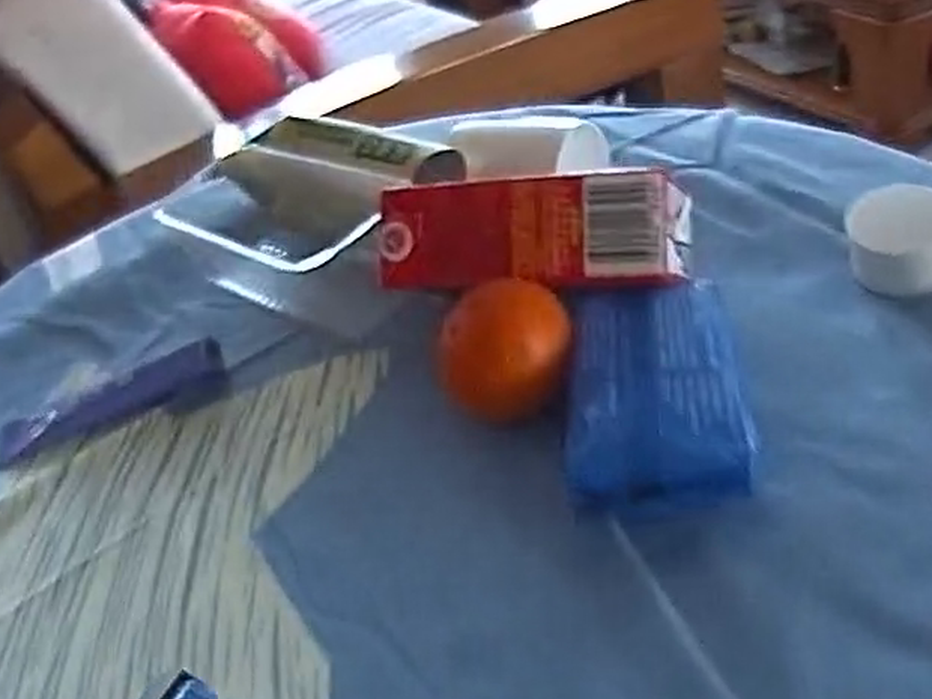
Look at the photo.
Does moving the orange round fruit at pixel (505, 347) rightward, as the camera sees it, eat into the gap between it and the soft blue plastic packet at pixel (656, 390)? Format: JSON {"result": "yes"}
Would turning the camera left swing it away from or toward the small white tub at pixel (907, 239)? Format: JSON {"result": "away from"}
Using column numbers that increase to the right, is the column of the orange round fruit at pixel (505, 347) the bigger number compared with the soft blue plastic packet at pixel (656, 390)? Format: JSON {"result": "no"}
